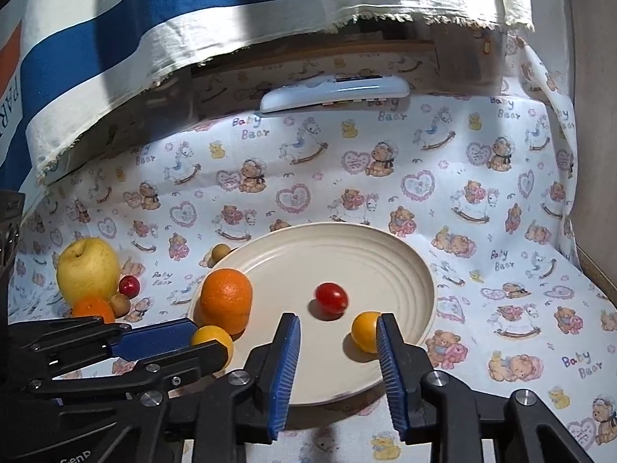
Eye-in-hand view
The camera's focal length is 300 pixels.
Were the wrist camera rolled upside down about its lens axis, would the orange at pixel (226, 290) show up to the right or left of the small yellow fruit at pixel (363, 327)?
right
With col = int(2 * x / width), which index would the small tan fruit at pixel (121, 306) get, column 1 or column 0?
column 0
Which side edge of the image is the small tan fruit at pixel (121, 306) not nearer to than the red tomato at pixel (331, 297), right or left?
right
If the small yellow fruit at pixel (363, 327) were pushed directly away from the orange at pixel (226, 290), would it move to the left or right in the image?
right
